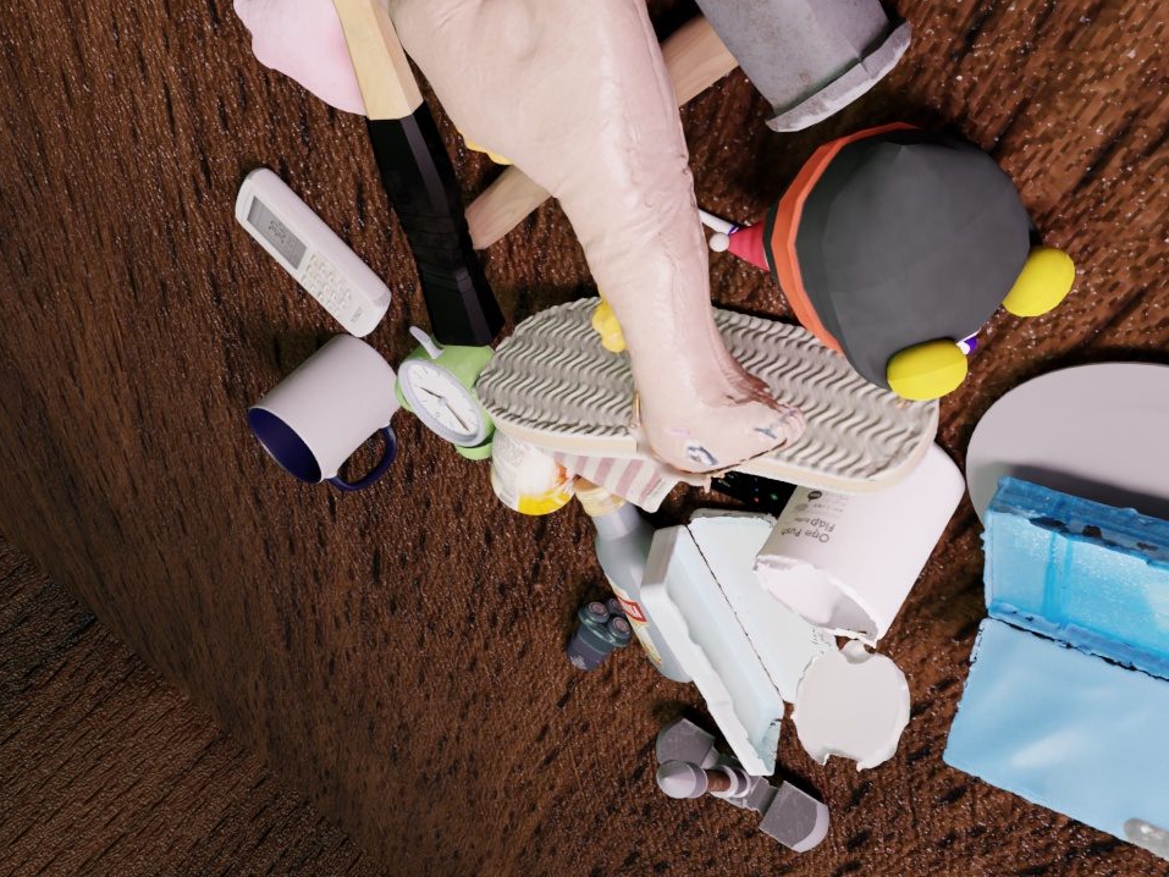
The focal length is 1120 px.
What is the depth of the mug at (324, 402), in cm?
90.4
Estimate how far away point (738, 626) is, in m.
0.717
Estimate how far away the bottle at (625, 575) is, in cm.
79.6
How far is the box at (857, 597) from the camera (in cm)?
58.1
